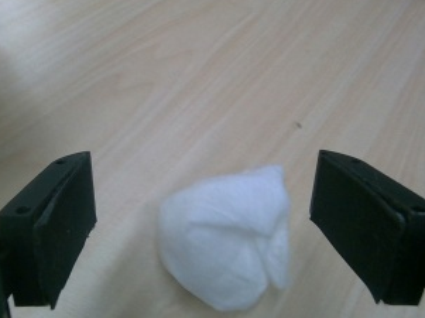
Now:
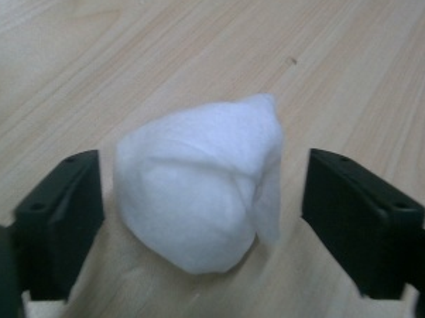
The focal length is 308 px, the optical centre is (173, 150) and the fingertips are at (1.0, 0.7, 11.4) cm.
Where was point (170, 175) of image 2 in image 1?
[204, 235]
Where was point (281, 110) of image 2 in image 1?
[288, 171]
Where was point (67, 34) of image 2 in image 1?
[112, 105]
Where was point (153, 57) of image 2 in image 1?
[182, 124]
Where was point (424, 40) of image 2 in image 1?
[411, 103]
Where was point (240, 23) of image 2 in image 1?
[253, 91]
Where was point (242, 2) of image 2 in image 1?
[254, 72]
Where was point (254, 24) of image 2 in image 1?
[265, 92]
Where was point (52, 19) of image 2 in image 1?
[100, 91]
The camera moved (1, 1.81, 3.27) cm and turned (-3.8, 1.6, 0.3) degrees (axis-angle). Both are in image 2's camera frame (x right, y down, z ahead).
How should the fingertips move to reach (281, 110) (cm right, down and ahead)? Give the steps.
In image 1: (288, 171)
Lens distortion: small
Without the rotation = (288, 171) rotated by (3.8, -1.6, -0.3) degrees = (278, 150)
Disparity in y = 150 - 110 = 40 px
Pixels from centre = 150 - 150 = 0 px
Depth = (focal length × move down - pixels from centre × move ahead) / disparity = (308 × 1.81 - 0 × 3.27) / 40 = (557.48 - 0) / 40 = 557.48 / 40 = 13.9 cm
Right of the camera = (x - centre x) × depth / focal length = (281 - 173) × 13.9 / 308 = 4.9 cm
Down from the camera = (y - centre y) × depth / focal length = (110 - 150) × 13.9 / 308 = -1.8 cm
From the fingertips = (right, down, depth) - fingertips = (4.9, -1.8, 13.9) - (1.0, 0.7, 11.4) = (3.9, -2.5, 2.5) cm
Between the fingers? no
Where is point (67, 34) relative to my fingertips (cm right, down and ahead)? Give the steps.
In image 1: (112, 105)
Lens distortion: small
Without the rotation = (112, 105) rotated by (3.8, -1.6, -0.3) degrees = (102, 84)
Disparity in y = 84 - 34 = 50 px
Pixels from centre = 84 - 150 = -66 px
Depth = (focal length × move down - pixels from centre × move ahead) / disparity = (308 × 1.81 - (-66) × 3.27) / 50 = (557.48 - (-215.82)) / 50 = 773.3 / 50 = 15.5 cm
Right of the camera = (x - centre x) × depth / focal length = (67 - 173) × 15.5 / 308 = -5.3 cm
Down from the camera = (y - centre y) × depth / focal length = (34 - 150) × 15.5 / 308 = -5.8 cm
From the fingertips = (right, down, depth) - fingertips = (-5.3, -5.8, 15.5) - (1.0, 0.7, 11.4) = (-6.3, -6.5, 4.1) cm
Between the fingers? no
